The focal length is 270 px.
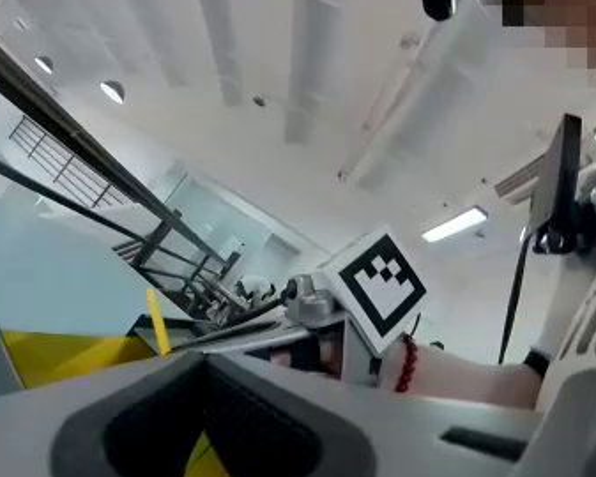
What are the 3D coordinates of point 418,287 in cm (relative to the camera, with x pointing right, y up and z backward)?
(8.4, -3.3, -19.0)

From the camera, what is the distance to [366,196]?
5115 mm

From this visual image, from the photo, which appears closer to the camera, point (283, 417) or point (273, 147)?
point (283, 417)

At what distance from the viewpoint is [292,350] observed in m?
0.179

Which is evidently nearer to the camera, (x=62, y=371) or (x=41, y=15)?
(x=62, y=371)

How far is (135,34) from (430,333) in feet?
24.331

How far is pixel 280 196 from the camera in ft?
16.466

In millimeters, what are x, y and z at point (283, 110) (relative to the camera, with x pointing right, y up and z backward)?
(-145, 2127, -4267)

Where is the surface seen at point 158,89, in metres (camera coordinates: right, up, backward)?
(-2.731, 3.215, -4.590)

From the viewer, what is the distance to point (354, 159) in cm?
427.6

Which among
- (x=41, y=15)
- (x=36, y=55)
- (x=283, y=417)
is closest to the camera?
(x=283, y=417)

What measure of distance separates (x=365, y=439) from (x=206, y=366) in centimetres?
6.4

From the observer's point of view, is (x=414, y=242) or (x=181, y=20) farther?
(x=414, y=242)

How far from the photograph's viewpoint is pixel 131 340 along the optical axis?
0.798ft

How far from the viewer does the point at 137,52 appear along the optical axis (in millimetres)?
3665

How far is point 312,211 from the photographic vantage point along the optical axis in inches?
198.45

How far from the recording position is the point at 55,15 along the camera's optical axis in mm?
2536

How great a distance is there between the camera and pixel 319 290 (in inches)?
7.27

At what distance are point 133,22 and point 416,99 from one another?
4349 millimetres

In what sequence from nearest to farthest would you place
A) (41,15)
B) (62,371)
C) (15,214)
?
1. (62,371)
2. (15,214)
3. (41,15)

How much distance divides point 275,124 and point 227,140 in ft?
3.235

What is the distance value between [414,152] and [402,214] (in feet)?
5.392

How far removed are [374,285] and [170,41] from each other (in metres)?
5.086
